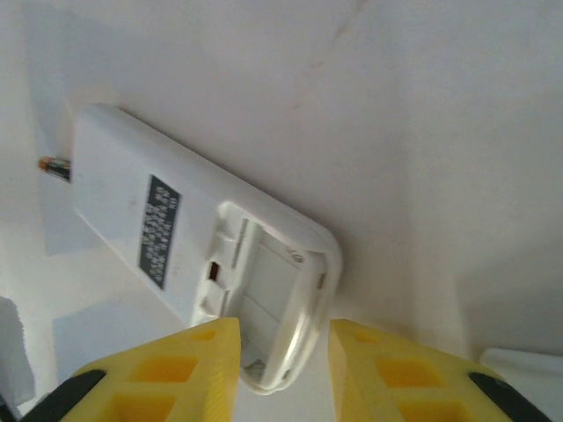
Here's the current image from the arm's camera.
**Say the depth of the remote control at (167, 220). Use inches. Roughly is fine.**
4 in.

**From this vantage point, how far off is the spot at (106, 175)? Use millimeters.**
134 mm.

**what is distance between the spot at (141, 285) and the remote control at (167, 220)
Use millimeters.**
69 mm.

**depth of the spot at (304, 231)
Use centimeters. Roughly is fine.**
9 cm.

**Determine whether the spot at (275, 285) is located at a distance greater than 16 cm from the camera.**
No.

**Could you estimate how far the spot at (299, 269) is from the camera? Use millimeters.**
89 mm.

